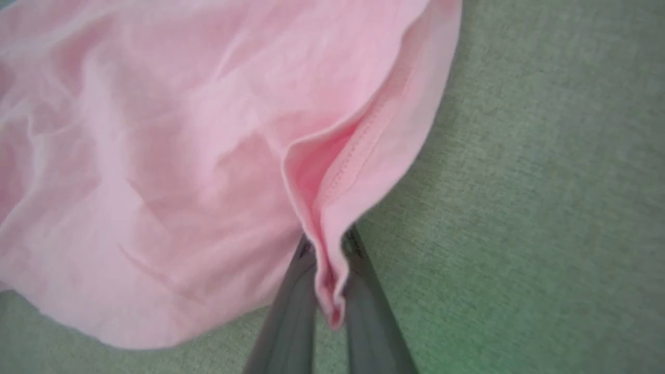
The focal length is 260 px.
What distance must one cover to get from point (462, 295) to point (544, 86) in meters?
0.088

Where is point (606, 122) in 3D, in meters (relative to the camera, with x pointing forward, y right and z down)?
(0.093, 0.105, -0.025)

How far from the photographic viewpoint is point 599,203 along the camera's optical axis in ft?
0.295

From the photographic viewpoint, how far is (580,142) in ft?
0.307

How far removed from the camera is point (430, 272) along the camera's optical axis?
0.097m

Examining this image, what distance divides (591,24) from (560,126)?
48 mm

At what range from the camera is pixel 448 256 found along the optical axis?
0.096 m

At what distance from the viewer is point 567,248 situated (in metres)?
0.090

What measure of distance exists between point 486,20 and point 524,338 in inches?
4.98

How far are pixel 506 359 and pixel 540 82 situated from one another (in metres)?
0.106

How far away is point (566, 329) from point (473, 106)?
0.089 m

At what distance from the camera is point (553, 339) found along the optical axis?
0.289ft

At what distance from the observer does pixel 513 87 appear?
0.100 metres

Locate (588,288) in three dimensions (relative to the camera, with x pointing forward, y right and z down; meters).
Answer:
(0.088, 0.093, 0.037)

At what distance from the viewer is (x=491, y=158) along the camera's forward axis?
9.8 centimetres

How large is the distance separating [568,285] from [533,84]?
7.7 centimetres

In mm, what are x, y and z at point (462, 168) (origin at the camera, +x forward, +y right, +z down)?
(99, 51, -7)

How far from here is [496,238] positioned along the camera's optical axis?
0.094 m
